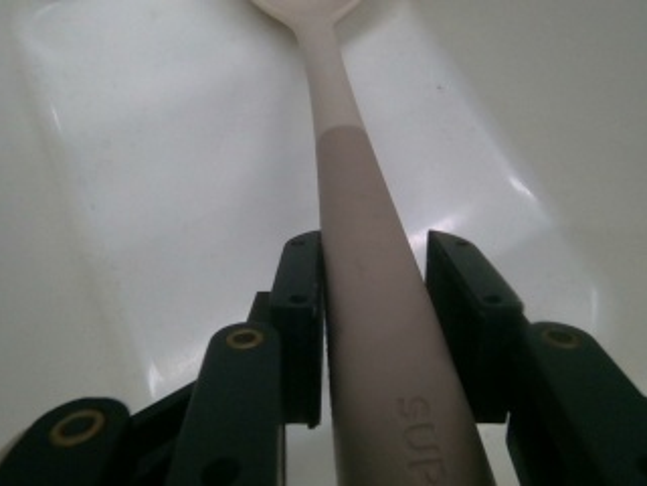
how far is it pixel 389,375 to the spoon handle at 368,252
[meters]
0.031 meters.

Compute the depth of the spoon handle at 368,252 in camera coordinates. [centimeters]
9.5 centimeters.

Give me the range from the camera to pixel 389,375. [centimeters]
7.1 centimeters.

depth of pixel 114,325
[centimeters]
16.1 centimeters.

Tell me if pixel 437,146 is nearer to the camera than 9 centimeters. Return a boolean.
False

